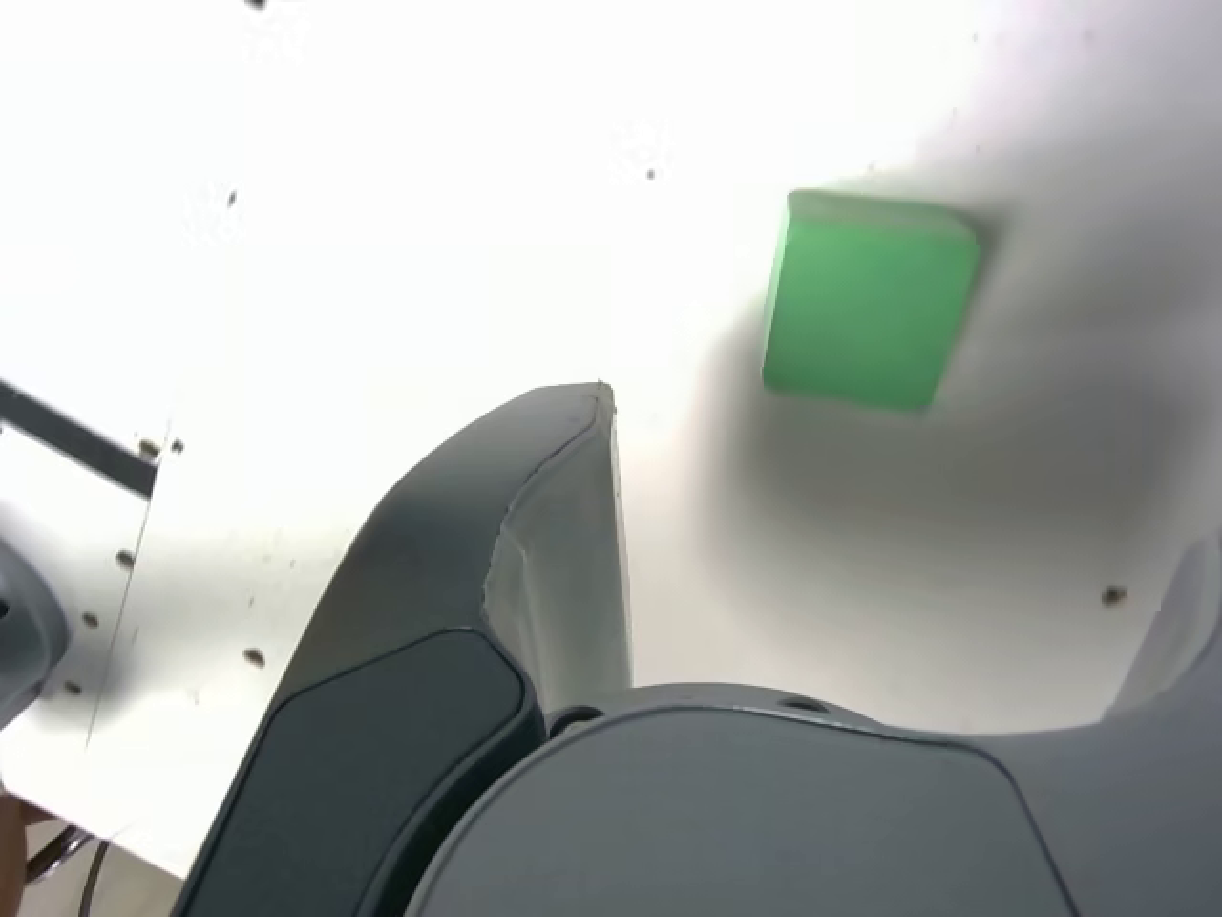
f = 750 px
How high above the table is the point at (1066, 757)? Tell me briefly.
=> Its height is 16.4 cm.
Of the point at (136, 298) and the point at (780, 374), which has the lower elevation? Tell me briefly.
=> It's the point at (136, 298).
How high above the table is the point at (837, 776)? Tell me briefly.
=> Its height is 16.8 cm.
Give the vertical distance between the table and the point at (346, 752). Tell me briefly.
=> Its height is 16.8 cm.
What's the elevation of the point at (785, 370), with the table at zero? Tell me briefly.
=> Its height is 4.3 cm.
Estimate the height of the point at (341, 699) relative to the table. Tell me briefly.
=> It's 16.3 cm up.
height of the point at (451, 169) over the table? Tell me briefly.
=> It's 0.0 cm up.
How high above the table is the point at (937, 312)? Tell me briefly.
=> It's 4.2 cm up.
